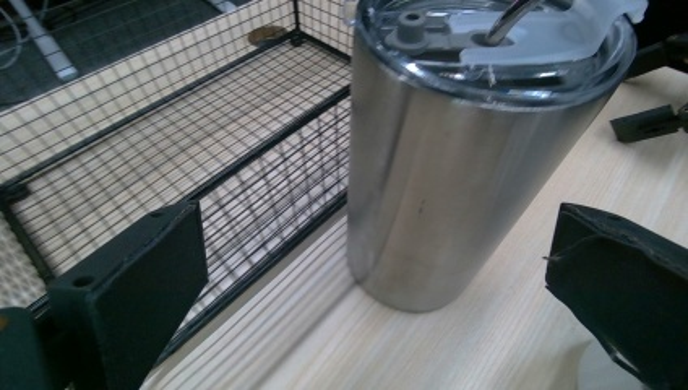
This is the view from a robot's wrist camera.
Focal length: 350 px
**Please tell me the depth of the spot at pixel (390,306) as seen from the camera.
[A] 22 cm [B] 44 cm**
[A]

**closer to camera: the tall steel tumbler at (453,171) or the spot at pixel (213,77)?
[A] the spot at pixel (213,77) [B] the tall steel tumbler at (453,171)**
[B]

**Which is closer to the camera if you compare the spot at pixel (317,353) and the spot at pixel (391,161)?
[A] the spot at pixel (317,353) [B] the spot at pixel (391,161)**
[B]

**Find the depth of the spot at pixel (106,49).
[A] 79 cm [B] 584 cm [C] 154 cm [D] 300 cm**
[C]

**camera to the spot at pixel (448,145) distance pls
[A] 11 cm [B] 7 cm**
[A]

**What's the depth to the spot at pixel (406,259)?
[A] 32 cm [B] 17 cm**
[B]

